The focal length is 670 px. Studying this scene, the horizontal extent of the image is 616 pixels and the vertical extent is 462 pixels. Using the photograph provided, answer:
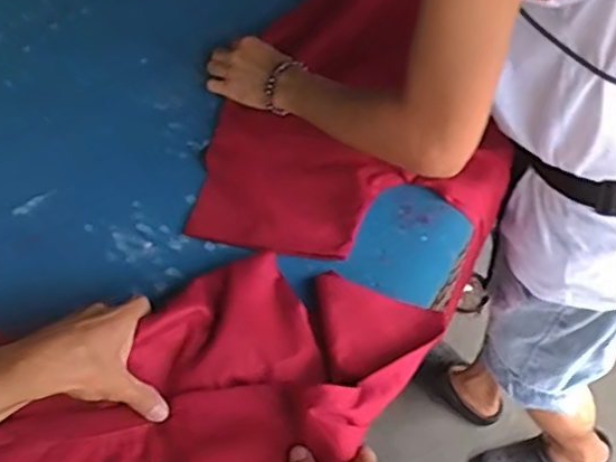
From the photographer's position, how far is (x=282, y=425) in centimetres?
58.2

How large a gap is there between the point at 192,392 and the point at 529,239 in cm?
44.1

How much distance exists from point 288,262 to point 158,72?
0.34 metres

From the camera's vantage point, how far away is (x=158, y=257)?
2.314ft

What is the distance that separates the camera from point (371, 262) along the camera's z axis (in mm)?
696

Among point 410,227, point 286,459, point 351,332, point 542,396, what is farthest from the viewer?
point 542,396

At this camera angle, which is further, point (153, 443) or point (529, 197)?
point (529, 197)

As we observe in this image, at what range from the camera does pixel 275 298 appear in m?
0.65

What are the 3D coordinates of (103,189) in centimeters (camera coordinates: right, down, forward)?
(-23.7, -4.8, 76.1)

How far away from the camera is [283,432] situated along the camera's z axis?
1.904 feet

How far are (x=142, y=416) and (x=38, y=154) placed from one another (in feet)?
1.12

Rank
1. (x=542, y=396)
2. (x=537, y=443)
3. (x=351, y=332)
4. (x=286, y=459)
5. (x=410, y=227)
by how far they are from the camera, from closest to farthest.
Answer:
(x=286, y=459) < (x=351, y=332) < (x=410, y=227) < (x=542, y=396) < (x=537, y=443)

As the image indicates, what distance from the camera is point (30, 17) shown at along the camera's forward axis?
2.948 feet

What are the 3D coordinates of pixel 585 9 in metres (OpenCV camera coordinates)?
(0.239, -0.191, 0.581)

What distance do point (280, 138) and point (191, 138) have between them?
4.28 inches

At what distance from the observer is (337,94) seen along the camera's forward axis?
75.6 cm

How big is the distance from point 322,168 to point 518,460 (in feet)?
3.09

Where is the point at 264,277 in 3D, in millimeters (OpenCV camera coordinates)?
(-44, 47, 667)

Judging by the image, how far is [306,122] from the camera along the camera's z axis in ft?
2.55

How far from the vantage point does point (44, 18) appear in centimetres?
91.2

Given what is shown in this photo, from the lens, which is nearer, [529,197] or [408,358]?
[408,358]

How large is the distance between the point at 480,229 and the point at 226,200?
0.998ft

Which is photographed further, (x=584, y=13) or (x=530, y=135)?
(x=530, y=135)
